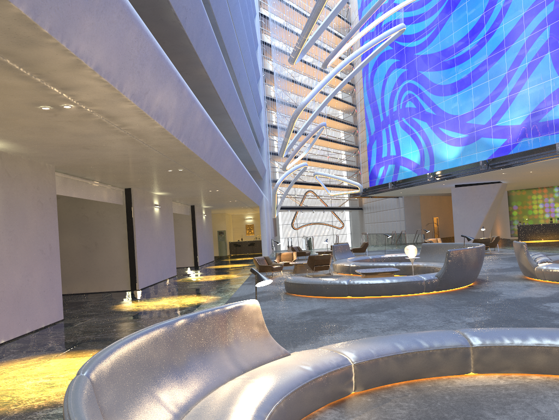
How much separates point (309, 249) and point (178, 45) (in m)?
28.9

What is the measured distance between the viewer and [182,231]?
27.1m

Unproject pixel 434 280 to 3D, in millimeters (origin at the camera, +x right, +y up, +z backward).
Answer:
(3576, -1235, -11141)

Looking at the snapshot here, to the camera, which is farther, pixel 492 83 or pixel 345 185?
pixel 345 185

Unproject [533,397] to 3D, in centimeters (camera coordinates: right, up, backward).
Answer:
(231, -155, -440)

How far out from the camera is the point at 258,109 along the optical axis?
37.9 m

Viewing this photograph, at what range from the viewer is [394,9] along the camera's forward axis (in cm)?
2389

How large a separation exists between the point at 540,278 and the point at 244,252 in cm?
2898

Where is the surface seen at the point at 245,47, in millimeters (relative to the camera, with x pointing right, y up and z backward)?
(-1816, 9524, -25751)

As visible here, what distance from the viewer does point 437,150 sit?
1264 inches

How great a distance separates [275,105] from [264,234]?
1953cm

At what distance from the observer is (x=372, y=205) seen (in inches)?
2215

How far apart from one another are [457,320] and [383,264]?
7615 mm

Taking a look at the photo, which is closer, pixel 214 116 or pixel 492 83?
pixel 214 116

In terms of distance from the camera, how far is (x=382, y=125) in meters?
39.0

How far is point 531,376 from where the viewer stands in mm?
4986

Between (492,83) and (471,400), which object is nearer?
(471,400)

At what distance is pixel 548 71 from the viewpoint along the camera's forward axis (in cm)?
2321

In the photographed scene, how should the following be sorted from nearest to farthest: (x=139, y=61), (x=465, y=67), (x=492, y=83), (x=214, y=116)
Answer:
(x=139, y=61), (x=214, y=116), (x=492, y=83), (x=465, y=67)

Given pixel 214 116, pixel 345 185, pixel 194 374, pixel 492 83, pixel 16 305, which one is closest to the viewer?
pixel 194 374

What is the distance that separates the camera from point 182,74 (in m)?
15.1

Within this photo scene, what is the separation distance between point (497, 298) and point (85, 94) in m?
8.55

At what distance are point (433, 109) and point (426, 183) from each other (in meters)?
4.95
